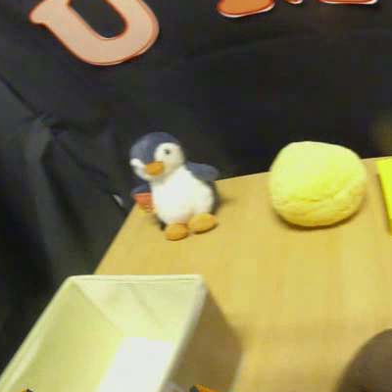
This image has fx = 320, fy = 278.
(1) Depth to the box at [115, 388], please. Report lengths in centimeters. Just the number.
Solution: 36.7
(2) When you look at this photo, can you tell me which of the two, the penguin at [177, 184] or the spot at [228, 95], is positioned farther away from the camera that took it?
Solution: spot at [228, 95]
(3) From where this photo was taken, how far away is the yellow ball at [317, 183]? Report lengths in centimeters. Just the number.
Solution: 47.5
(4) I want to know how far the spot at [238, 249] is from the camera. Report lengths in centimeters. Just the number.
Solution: 55.9
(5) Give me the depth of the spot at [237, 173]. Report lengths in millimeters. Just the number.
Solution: 883
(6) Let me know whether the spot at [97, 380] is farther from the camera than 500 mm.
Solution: No
